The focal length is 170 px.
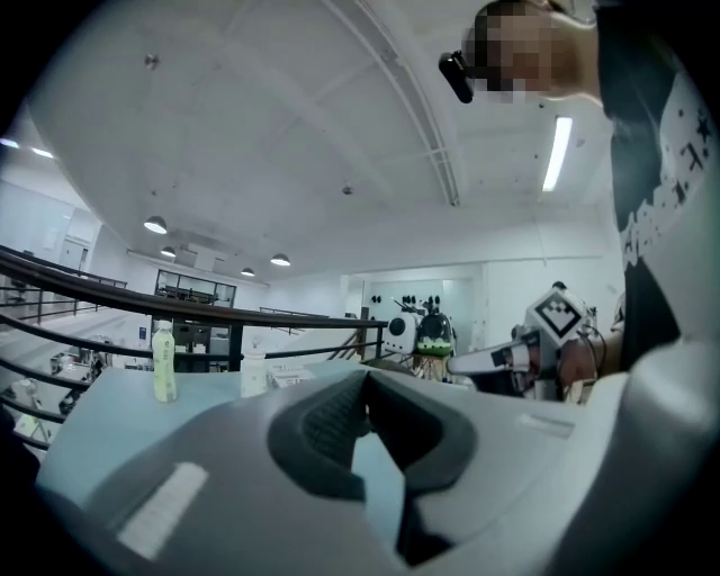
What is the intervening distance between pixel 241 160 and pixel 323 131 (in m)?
1.825

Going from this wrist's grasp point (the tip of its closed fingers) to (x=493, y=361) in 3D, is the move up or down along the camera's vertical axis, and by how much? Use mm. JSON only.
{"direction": "down", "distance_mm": 38}

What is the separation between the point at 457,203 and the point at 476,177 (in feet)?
2.247

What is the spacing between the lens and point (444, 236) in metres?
3.266

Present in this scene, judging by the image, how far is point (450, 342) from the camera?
1486mm

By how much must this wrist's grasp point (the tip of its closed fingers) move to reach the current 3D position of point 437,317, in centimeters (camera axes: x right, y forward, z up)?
(70.4, 148.6, -25.3)

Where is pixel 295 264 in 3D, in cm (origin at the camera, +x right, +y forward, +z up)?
(-248.3, 578.9, 78.5)

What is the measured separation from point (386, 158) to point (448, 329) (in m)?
2.874

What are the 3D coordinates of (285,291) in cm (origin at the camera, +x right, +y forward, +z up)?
(-295.9, 597.1, -18.8)

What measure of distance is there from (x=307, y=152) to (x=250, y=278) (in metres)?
5.286

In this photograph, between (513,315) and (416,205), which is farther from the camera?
(416,205)

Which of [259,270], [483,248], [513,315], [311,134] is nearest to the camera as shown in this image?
[311,134]

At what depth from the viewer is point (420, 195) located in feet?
11.003

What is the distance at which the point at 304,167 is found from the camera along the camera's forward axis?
2.774 metres

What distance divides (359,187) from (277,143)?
1799 mm

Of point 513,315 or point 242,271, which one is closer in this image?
point 513,315

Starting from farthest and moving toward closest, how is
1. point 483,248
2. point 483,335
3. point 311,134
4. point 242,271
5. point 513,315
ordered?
point 242,271
point 483,335
point 483,248
point 513,315
point 311,134

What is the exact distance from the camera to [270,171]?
9.207 feet

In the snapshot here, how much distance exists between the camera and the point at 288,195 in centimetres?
355.1

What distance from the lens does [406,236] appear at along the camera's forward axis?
3743mm

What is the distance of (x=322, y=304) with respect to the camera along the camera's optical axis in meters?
5.202

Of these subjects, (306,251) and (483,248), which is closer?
(483,248)

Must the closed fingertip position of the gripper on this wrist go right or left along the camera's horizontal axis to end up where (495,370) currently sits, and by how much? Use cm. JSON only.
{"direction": "right", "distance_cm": 14.8}

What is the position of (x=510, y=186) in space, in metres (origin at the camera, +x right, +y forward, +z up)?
(2.745, 2.353, 1.910)

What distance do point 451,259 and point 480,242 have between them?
66.1 centimetres

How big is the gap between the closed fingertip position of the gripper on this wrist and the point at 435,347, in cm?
155.6

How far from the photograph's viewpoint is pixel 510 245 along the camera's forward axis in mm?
2535
